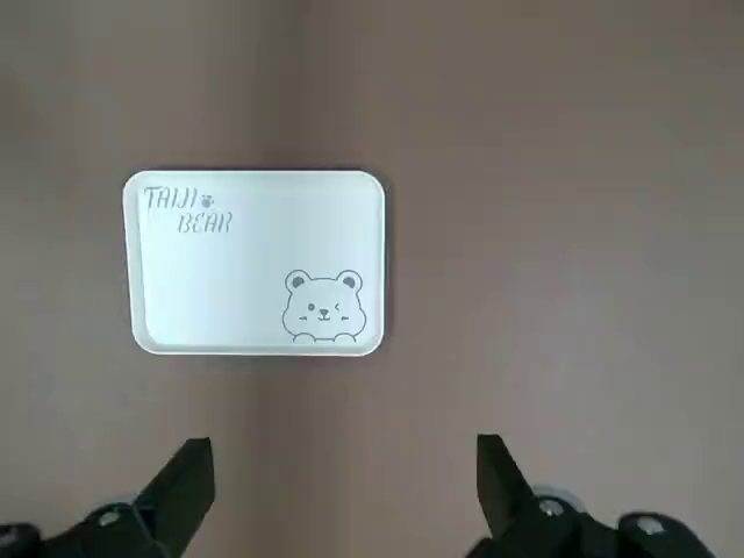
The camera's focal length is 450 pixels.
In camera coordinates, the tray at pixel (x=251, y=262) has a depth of 54 cm.
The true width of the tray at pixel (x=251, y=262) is 22 cm.
